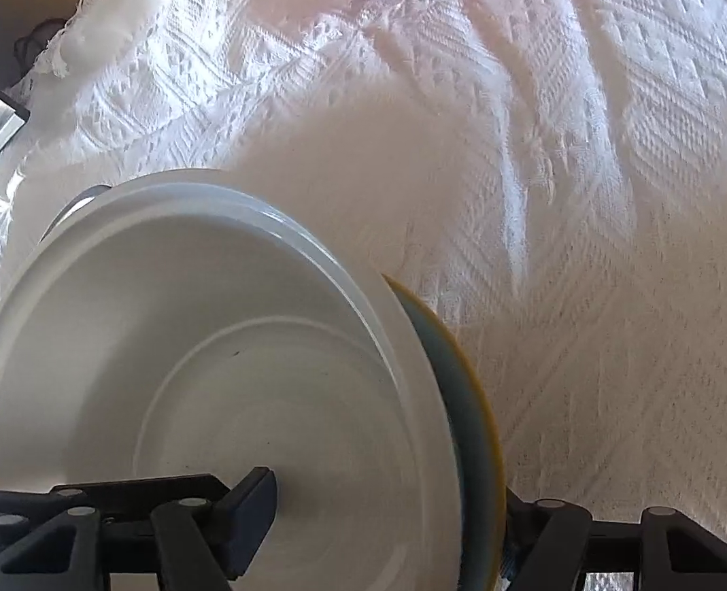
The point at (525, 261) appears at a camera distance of 18.9 cm.
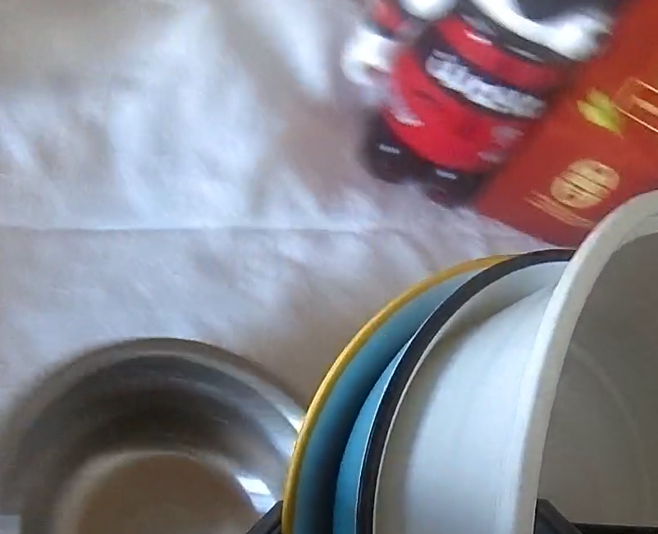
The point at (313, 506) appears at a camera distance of 11.5 cm.
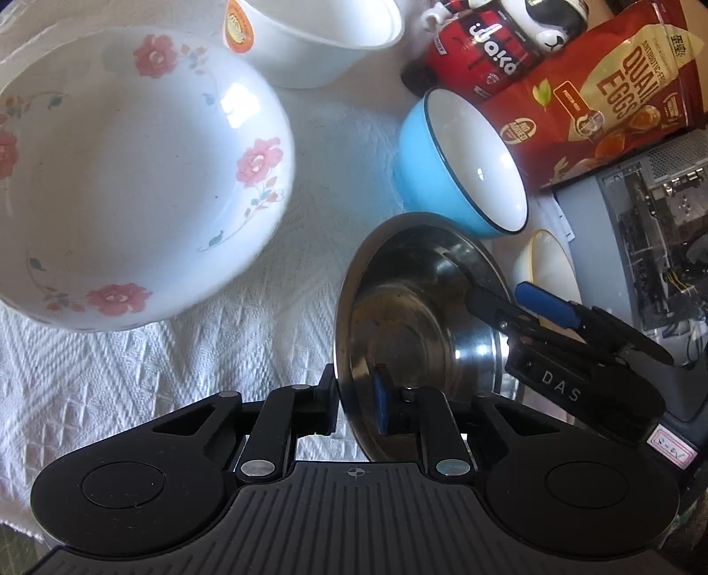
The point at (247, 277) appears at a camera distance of 17.9 cm.
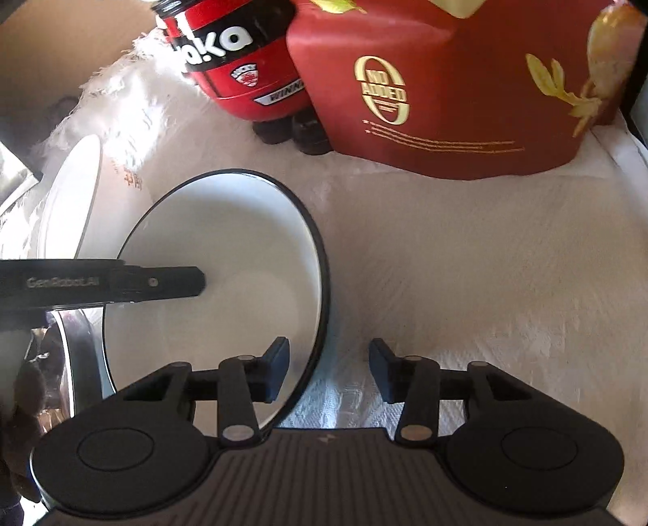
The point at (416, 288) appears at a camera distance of 17.0 cm.
